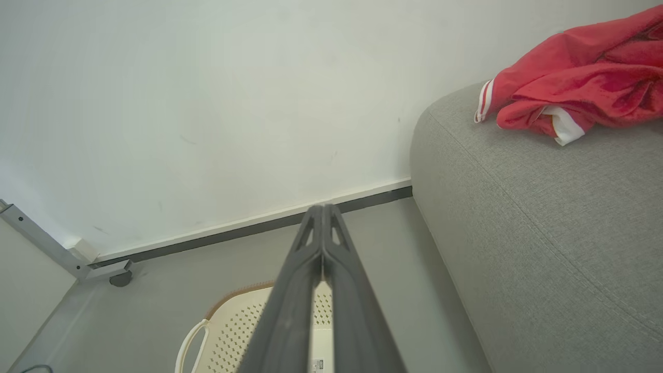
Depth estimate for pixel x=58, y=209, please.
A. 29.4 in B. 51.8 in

A

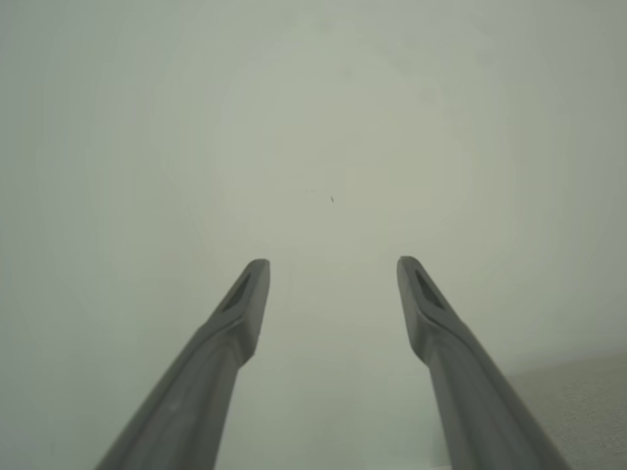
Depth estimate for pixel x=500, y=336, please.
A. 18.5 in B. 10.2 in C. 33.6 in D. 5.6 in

A

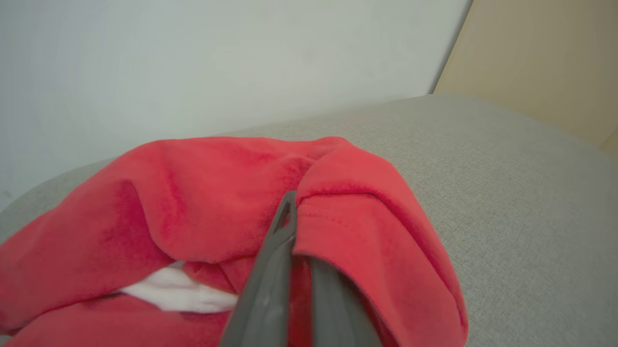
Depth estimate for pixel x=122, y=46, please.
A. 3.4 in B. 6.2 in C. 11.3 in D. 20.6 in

C

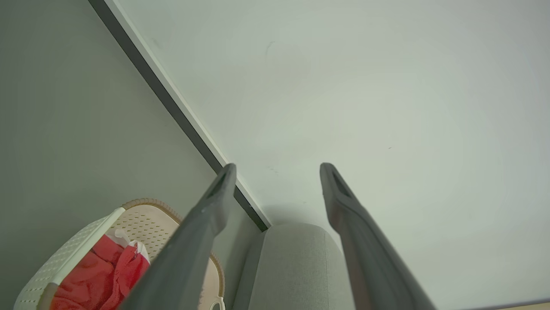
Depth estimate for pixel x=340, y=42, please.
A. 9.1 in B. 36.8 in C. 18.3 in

C

